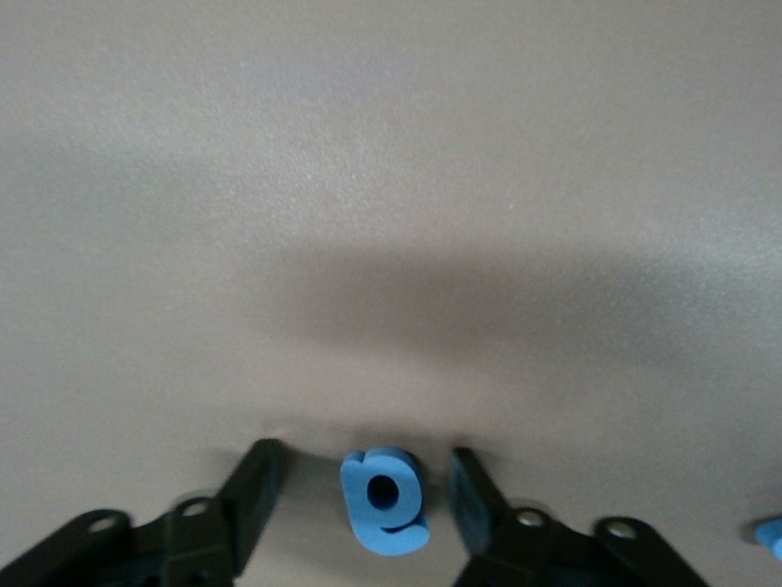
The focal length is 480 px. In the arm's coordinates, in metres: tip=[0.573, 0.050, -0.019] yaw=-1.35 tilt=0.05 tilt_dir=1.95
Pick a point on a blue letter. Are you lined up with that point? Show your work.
Blue letter: at (383, 500)
Where the gripper would land: (365, 478)
Offset right in the picture ≈ 0.007 m
Offset up in the picture ≈ -0.001 m
Picture right, in the arm's axes = (cos(yaw), sin(yaw)) = (cos(-1.35), sin(-1.35)) = (0.219, -0.976)
Picture up, in the arm's axes = (-sin(yaw), cos(yaw)) = (0.976, 0.219)
Move = offset right × picture right + offset up × picture up = 0.007 × (0.219, -0.976) + (-0.001) × (0.976, 0.219) = (0.001, -0.007) m
Goal = tip + move = (0.573, 0.050) + (0.001, -0.007) = (0.574, 0.043) m
Length of the move = √(0.001² + (-0.007)²) = 0.007 m
Lined up (within 0.02 m)? 0.007 < 0.02, so yes
